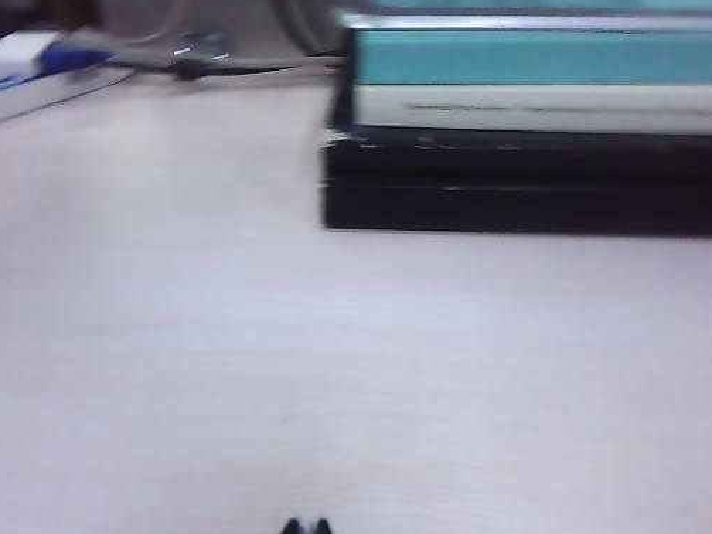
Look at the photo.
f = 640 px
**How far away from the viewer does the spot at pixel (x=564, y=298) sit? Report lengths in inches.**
around 12.6 inches

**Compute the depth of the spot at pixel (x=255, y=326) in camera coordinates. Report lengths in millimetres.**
around 306 millimetres

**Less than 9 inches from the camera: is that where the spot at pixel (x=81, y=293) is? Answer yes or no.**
no

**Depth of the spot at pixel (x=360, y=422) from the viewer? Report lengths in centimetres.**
around 25.8 centimetres

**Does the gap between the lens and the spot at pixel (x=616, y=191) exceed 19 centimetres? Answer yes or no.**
yes

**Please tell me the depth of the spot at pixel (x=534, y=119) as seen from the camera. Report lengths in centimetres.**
around 36.1 centimetres

